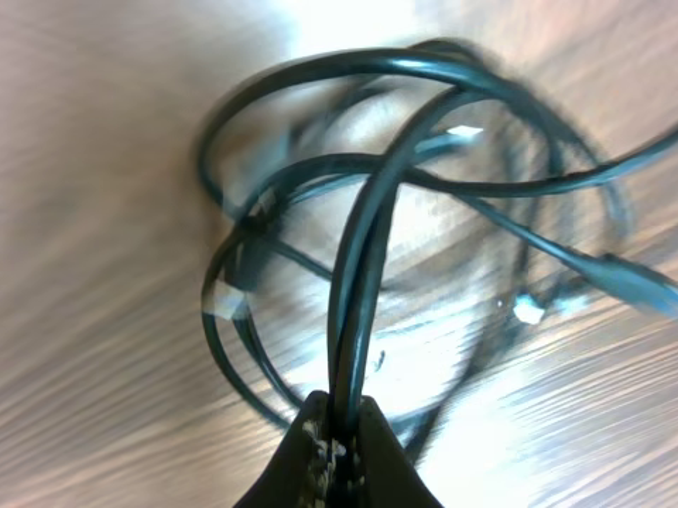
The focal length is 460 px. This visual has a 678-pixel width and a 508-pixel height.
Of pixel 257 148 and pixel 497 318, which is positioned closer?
pixel 257 148

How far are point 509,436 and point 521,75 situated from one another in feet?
0.662

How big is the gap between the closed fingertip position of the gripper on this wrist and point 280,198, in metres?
0.123

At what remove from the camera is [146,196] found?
0.193 meters

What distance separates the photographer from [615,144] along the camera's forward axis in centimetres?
21.4

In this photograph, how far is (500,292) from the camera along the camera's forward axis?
0.233 meters

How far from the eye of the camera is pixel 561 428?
10.79 inches

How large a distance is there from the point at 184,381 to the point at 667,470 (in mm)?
321

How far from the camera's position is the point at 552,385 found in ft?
0.857

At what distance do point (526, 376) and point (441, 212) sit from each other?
0.373ft

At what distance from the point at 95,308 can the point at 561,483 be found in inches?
11.59

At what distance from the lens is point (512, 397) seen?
0.851 ft

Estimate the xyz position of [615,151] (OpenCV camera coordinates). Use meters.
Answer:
(0.132, -0.049, 0.215)

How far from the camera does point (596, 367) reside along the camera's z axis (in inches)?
10.29

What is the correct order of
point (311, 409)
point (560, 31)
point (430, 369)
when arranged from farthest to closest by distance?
point (430, 369), point (560, 31), point (311, 409)

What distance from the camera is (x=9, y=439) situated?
0.223m

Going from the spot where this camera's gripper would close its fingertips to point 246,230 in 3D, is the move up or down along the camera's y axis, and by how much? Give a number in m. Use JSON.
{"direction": "up", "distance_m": 0.044}

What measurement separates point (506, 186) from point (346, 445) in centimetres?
16.4

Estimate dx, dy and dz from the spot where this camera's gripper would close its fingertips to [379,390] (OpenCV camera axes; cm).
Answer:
(2.0, 3.9, 14.9)

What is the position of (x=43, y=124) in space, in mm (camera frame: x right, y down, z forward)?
(-114, -50, 178)

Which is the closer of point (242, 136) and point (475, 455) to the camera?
point (242, 136)

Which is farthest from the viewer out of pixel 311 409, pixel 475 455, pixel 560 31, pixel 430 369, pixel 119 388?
pixel 475 455

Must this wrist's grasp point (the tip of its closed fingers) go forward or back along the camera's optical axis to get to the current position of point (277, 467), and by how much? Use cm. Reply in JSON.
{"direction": "back", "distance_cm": 3.2}

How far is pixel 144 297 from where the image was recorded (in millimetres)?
208

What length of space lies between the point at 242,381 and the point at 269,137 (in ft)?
0.394

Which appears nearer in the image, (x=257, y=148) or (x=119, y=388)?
(x=257, y=148)

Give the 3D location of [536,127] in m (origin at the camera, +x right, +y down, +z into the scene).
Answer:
(0.089, -0.057, 0.204)
